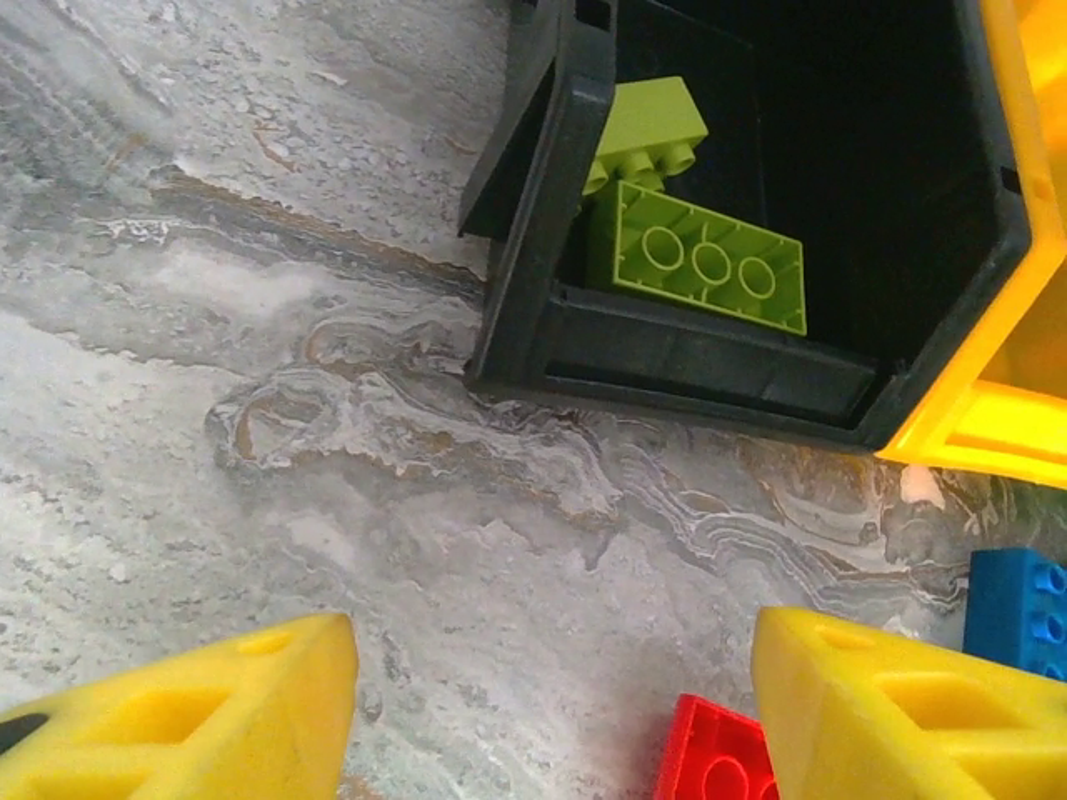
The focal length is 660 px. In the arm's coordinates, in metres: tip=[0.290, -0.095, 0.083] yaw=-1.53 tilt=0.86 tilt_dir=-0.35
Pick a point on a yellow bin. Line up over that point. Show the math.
Yellow bin: at (991, 415)
Spot straight below the gripper: (431, 638)
Offset right in the image ≈ 0.149 m
Offset up in the image ≈ 0.060 m
Image right, in the arm's axes = (cos(yaw), sin(yaw)) = (cos(-1.53), sin(-1.53)) = (0.041, -0.999)
Image up, in the arm's axes = (-sin(yaw), cos(yaw)) = (0.999, 0.041)
Move = offset right * image right + offset up * image up = 0.149 * (0.041, -0.999) + 0.060 * (0.999, 0.041) = (0.066, -0.146) m
Goal = tip + move = (0.290, -0.095) + (0.066, -0.146) = (0.356, -0.241) m
Distance to move = sqrt(0.066^2 + (-0.146)^2) = 0.160 m
Lined up before the move (within 0.02 m)? 0.160 >= 0.02, so no
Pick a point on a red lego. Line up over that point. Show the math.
Red lego: at (717, 759)
Spot straight below the gripper: (431, 638)
Offset right in the image ≈ 0.063 m
Offset up in the image ≈ -0.027 m
Image right, in the arm's axes = (cos(yaw), sin(yaw)) = (cos(-1.53), sin(-1.53)) = (0.041, -0.999)
Image up, in the arm's axes = (-sin(yaw), cos(yaw)) = (0.999, 0.041)
Move = offset right * image right + offset up * image up = 0.063 * (0.041, -0.999) + (-0.027) * (0.999, 0.041) = (-0.024, -0.064) m
Goal = tip + move = (0.290, -0.095) + (-0.024, -0.064) = (0.266, -0.159) m
Distance to move = sqrt((-0.024)^2 + (-0.064)^2) = 0.068 m
Lined up before the move (within 0.02 m)? 0.068 >= 0.02, so no
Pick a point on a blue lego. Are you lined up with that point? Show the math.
Blue lego: at (1017, 600)
Spot straight below the gripper: (431, 638)
Offset right in the image ≈ 0.188 m
Offset up in the image ≈ 0.010 m
Image right, in the arm's axes = (cos(yaw), sin(yaw)) = (cos(-1.53), sin(-1.53)) = (0.041, -0.999)
Image up, in the arm's axes = (-sin(yaw), cos(yaw)) = (0.999, 0.041)
Move = offset right * image right + offset up * image up = 0.188 * (0.041, -0.999) + 0.010 * (0.999, 0.041) = (0.018, -0.187) m
Goal = tip + move = (0.290, -0.095) + (0.018, -0.187) = (0.308, -0.282) m
Distance to move = sqrt(0.018^2 + (-0.187)^2) = 0.188 m
Lined up (within 0.02 m)? 0.188 >= 0.02, so no
